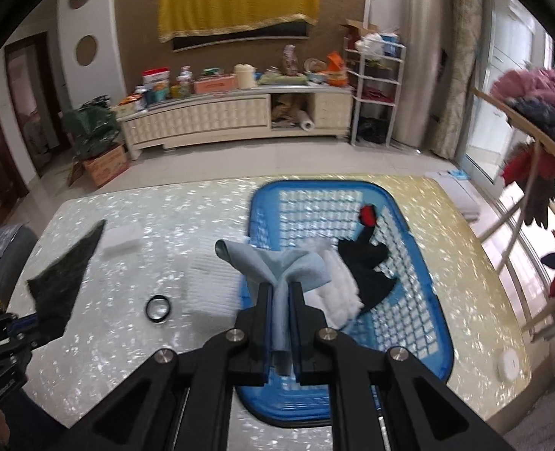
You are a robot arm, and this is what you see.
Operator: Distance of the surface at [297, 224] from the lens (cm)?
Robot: 33.0 centimetres
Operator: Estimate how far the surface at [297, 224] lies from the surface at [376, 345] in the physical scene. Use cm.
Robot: 20.2 centimetres
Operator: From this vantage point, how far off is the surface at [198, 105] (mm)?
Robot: 1364 millimetres
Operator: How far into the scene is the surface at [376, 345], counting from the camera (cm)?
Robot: 25.6 centimetres
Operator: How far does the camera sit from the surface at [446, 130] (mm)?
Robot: 1350 millimetres
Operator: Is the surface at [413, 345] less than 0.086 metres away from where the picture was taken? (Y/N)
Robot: N
